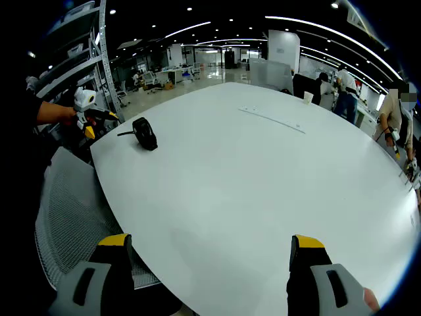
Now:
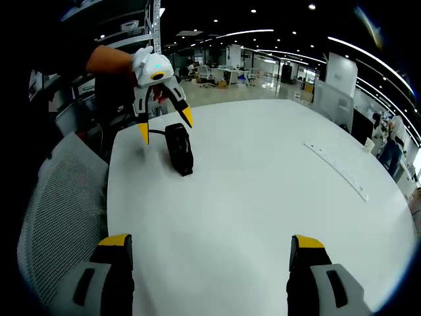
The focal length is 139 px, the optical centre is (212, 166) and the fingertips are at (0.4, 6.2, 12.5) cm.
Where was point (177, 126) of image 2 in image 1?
[140, 119]
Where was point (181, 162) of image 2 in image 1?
[148, 142]
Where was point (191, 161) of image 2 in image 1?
[155, 140]
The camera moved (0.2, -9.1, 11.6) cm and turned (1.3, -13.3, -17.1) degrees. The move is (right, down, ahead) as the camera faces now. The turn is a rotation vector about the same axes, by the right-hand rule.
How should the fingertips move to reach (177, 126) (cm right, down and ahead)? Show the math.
In image 1: (140, 119)
Lens distortion: too large to triangulate
Depth by eye ≈ 28.5 cm
Right of the camera ≈ -7.5 cm
Down from the camera ≈ -8.6 cm
Offset = (right, down, depth) - fingertips = (-7.5, -8.6, 28.5) - (0.4, 6.2, 12.5) = (-7.9, -14.8, 16.0) cm
Between the fingers? no
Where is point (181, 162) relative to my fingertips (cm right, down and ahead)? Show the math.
In image 1: (148, 142)
Lens distortion: too large to triangulate
Depth by eye ≈ 29.1 cm
Right of the camera ≈ -6.7 cm
Down from the camera ≈ -0.8 cm
Offset = (right, down, depth) - fingertips = (-6.7, -0.8, 29.1) - (0.4, 6.2, 12.5) = (-7.1, -7.0, 16.6) cm
Between the fingers? no
